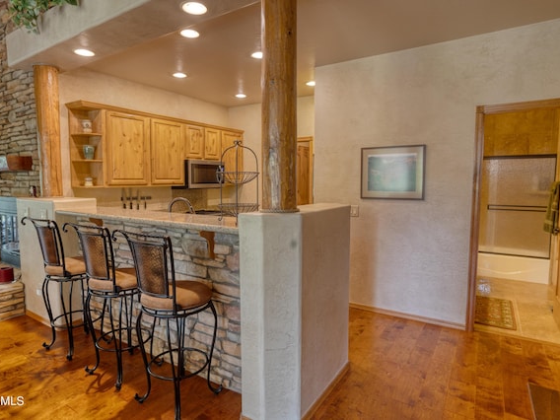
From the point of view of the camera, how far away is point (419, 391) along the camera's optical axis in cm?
241

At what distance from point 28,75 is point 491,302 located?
6.00 m

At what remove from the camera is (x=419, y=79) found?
11.3 feet

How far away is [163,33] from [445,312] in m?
3.63

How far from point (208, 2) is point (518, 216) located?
216 inches

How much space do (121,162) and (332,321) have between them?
3230 mm

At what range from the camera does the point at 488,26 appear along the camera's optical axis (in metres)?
2.96

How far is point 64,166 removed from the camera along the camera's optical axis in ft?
12.8

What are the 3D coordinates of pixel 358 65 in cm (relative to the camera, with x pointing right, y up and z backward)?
(84, 156, -375)

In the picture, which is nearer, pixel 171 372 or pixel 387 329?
pixel 171 372

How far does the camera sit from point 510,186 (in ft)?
18.1

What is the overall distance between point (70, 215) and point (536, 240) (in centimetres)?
625

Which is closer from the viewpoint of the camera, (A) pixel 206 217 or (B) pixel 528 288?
(A) pixel 206 217

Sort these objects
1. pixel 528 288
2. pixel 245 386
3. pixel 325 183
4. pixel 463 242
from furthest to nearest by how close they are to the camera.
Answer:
pixel 528 288, pixel 325 183, pixel 463 242, pixel 245 386

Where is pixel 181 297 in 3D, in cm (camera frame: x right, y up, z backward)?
(-58, -52, -202)

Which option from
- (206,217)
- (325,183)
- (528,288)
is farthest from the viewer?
(528,288)

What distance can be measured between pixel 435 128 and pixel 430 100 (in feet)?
0.93

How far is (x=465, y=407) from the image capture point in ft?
7.38

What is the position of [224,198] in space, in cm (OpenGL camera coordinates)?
(-106, 21, -648)

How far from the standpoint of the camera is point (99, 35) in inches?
109

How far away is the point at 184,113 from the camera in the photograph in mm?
5415

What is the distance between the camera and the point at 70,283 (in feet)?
10.7

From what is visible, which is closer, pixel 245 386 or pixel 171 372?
pixel 245 386
